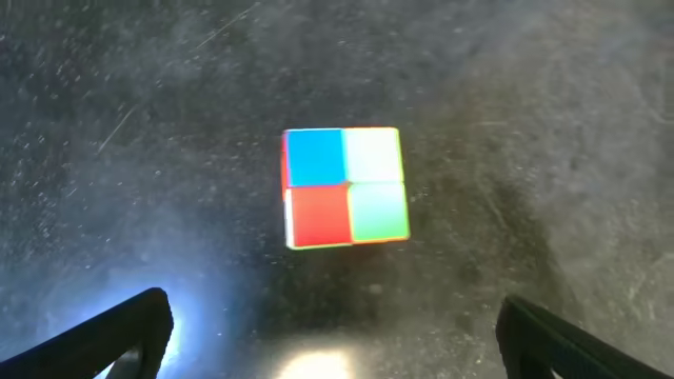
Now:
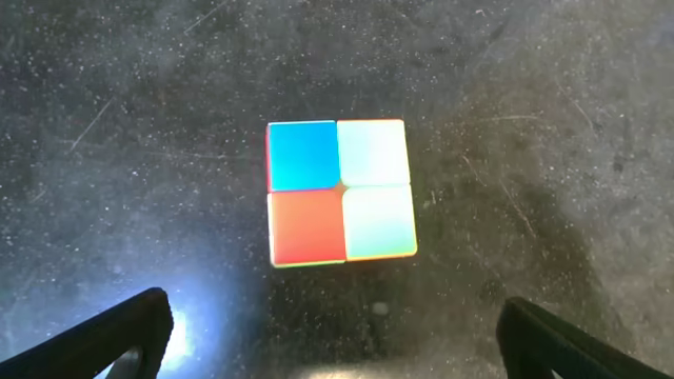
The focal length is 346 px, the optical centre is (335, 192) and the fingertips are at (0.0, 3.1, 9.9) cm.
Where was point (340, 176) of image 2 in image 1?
[346, 174]
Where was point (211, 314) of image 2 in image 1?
[228, 296]
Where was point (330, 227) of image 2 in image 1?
[338, 216]
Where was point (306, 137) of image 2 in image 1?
[317, 142]
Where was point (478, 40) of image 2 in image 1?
[457, 56]
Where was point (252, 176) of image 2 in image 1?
[262, 175]
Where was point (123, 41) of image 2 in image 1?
[145, 53]
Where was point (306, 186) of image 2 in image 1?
[318, 183]
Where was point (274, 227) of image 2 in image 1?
[292, 217]
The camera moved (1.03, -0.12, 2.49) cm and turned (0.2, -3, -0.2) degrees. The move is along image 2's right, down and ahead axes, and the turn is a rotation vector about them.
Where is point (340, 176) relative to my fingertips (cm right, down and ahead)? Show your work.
Same point in image 1: (346, 174)
Lens distortion: small
Without the rotation = (346, 174) rotated by (-0.2, 3, 0.2) degrees = (364, 175)
Shift in x = 364 - 340 = 24 px
Pixels from centre = 364 - 335 = 29 px
Depth = (focal length · move right - pixels from centre · move ahead) / shift = (346 · 1.03 - 29 · 2.49) / 24 = (356.38 - 72.21) / 24 = 284.17 / 24 = 11.8 cm
Right of the camera = (x - centre x) · depth / focal length = (340 - 335) · 11.8 / 346 = 0.2 cm
Down from the camera = (y - centre y) · depth / focal length = (176 - 192) · 11.8 / 346 = -0.5 cm
From the fingertips = (right, down, depth) - fingertips = (0.2, -0.5, 11.8) - (0.0, 3.1, 9.9) = (0.2, -3.6, 1.9) cm
Between the fingers? no
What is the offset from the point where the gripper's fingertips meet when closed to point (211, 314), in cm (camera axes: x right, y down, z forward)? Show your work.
Same point in image 1: (228, 296)
Lens distortion: small
Without the rotation = (228, 296) rotated by (-0.2, 3, 0.2) degrees = (247, 295)
Shift in x = 247 - 211 = 36 px
Pixels from centre = 247 - 335 = -88 px
Depth = (focal length · move right - pixels from centre · move ahead) / shift = (346 · 1.03 - (-88) · 2.49) / 36 = (356.38 - (-219.12)) / 36 = 575.5 / 36 = 16.0 cm
Right of the camera = (x - centre x) · depth / focal length = (211 - 335) · 16.0 / 346 = -5.7 cm
Down from the camera = (y - centre y) · depth / focal length = (314 - 192) · 16.0 / 346 = 5.6 cm
From the fingertips = (right, down, depth) - fingertips = (-5.7, 5.6, 16.0) - (0.0, 3.1, 9.9) = (-5.7, 2.5, 6.1) cm
Between the fingers? no
